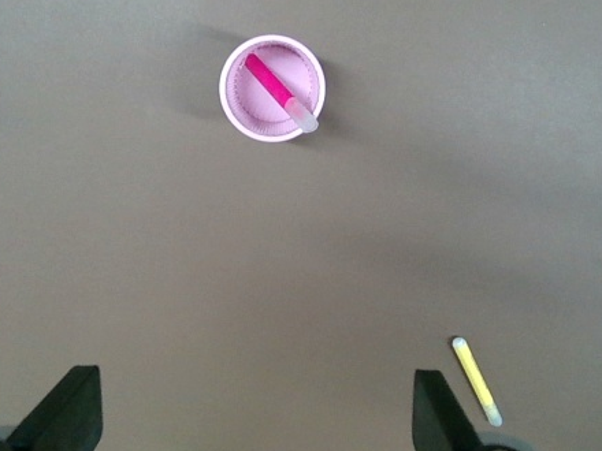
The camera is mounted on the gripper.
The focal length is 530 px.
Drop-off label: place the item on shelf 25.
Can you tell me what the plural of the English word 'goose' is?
The plural of 'goose' is 'geese'.
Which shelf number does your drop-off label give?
The label gives shelf 25.
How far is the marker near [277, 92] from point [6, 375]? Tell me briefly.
About 469 mm, straight-line.
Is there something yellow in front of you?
Yes, there is a yellow stick-shaped object on the surface.
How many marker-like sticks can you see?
Two sticks.
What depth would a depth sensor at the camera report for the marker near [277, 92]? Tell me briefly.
472 mm, roughly.
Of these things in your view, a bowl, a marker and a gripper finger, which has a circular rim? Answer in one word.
Bowl
